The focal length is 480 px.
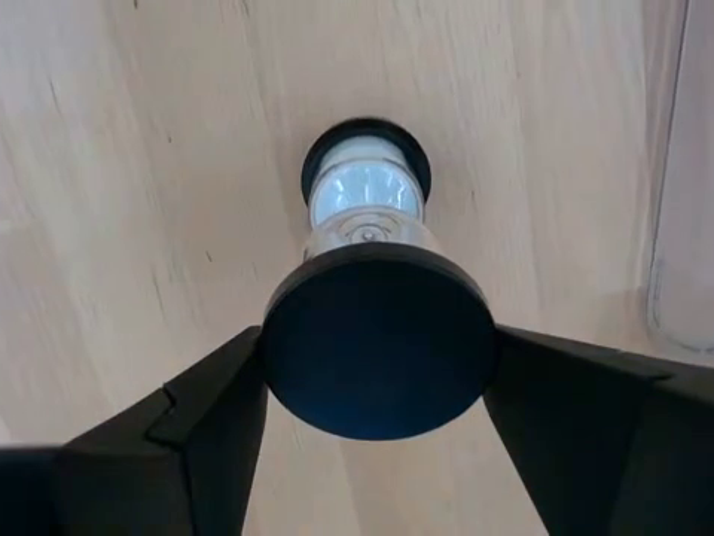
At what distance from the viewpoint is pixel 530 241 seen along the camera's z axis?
0.196 metres

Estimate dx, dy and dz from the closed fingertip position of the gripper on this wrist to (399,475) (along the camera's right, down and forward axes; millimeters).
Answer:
(14, 76, 111)

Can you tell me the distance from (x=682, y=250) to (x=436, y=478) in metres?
0.142

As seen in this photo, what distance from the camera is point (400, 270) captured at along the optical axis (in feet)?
0.279

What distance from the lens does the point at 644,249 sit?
0.200 metres

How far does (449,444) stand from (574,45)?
0.553 feet

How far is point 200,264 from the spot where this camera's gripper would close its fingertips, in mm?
107

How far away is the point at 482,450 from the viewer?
0.219 m

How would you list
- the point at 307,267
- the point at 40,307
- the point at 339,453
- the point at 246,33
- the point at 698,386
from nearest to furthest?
the point at 698,386
the point at 307,267
the point at 246,33
the point at 40,307
the point at 339,453

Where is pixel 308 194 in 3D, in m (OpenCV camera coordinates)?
(-0.018, -0.027, 0.176)

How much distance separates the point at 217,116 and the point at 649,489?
0.168 meters

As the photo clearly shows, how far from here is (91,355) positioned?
19.7 centimetres

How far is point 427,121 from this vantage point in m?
0.182

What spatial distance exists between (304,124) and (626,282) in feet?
0.477

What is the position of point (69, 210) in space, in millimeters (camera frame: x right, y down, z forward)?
(-112, -22, 182)

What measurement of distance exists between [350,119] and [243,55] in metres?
0.045

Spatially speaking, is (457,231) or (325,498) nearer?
(457,231)

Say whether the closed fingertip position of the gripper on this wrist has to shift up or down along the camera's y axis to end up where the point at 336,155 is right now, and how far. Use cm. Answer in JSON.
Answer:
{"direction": "up", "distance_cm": 5.5}

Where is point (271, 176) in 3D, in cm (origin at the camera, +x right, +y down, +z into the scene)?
(-3.3, -3.5, 18.3)

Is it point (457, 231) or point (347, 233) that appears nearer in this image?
point (347, 233)

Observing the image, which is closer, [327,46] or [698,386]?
[698,386]

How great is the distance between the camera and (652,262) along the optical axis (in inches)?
7.94

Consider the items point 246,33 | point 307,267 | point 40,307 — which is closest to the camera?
point 307,267

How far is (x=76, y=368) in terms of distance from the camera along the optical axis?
19.8 centimetres

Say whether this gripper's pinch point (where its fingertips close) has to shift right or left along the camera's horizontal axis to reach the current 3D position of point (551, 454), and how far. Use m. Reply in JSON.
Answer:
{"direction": "right", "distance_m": 0.026}

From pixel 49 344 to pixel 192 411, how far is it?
0.552 ft

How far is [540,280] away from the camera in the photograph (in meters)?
0.201
